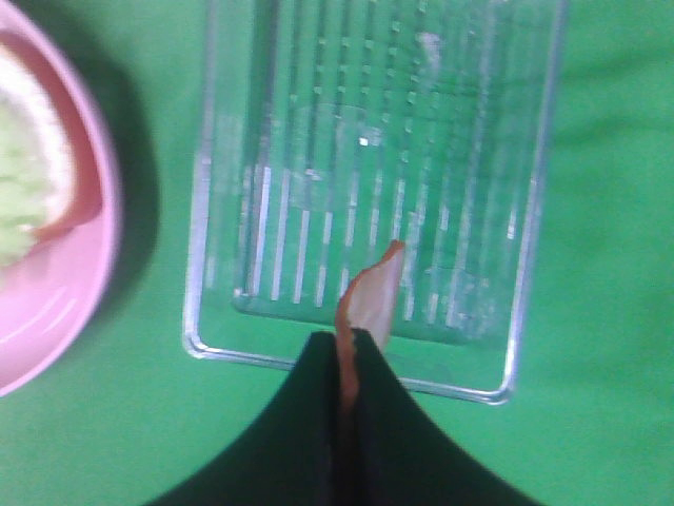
Relative to the camera, the surface at [529, 470] sits at a depth of 265 mm.
From the viewpoint of this photo, the surface at [461, 130] is 246 mm away.
The distance of the surface at [189, 34] from the surface at [529, 470] is about 267 mm.
The depth at the surface at [99, 410] is 269 mm.
Behind the surface at [291, 427], at a greater camera distance, sits the surface at [255, 136], by 171 mm.
